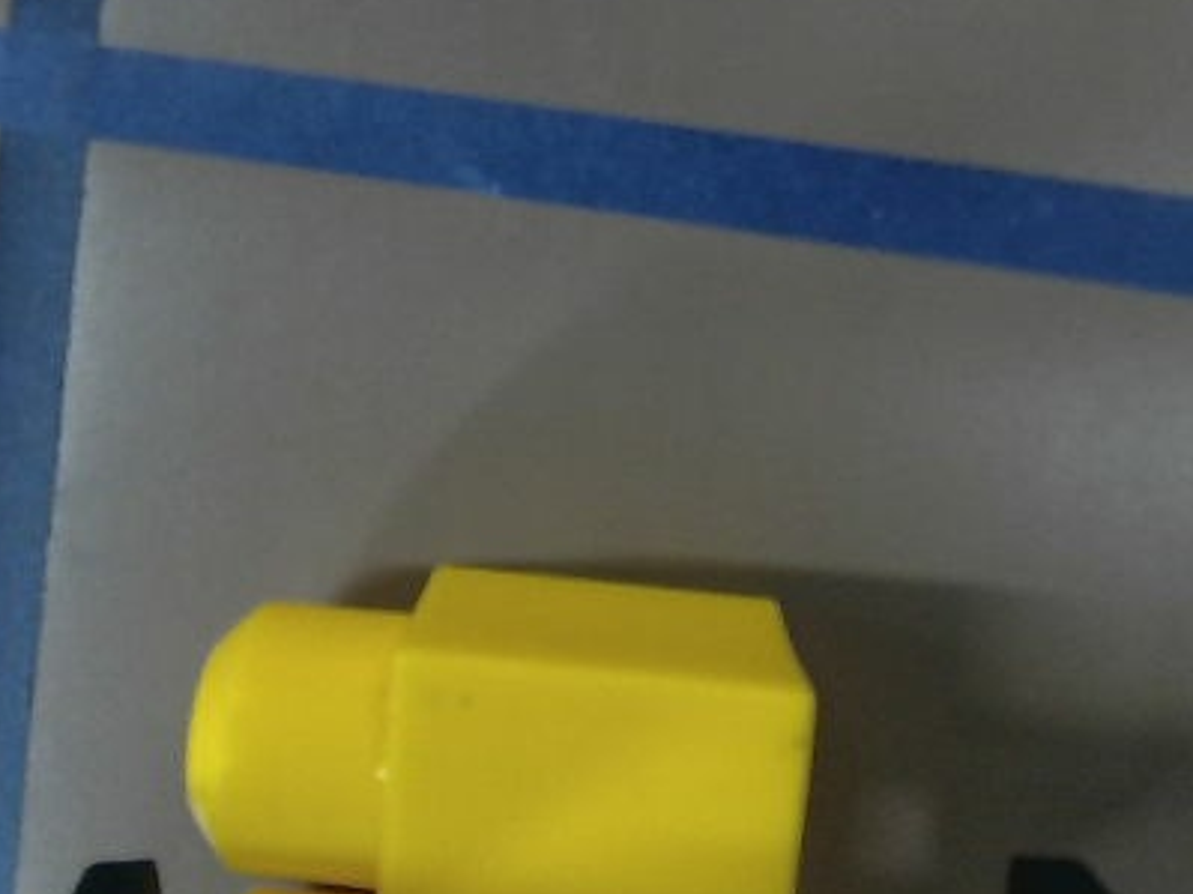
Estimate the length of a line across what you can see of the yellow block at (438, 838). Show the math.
True span ≈ 5.7 cm
Endpoints: (201, 829), (799, 853)
Span in pixels = √((799 − 201)² + (853 − 829)²) = 598 px
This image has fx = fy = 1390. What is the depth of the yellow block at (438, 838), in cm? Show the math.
Distance from the camera = focal length × true span / span in pixels = 1390 × 5.7 / 598 = 13.2 cm
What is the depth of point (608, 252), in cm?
14.8
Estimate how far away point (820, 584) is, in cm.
15.1
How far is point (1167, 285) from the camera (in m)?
0.144
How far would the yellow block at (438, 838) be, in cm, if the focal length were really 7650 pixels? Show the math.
Distance from the camera = focal length × true span / span in pixels = 7650 × 5.7 / 598 = 72.9 cm
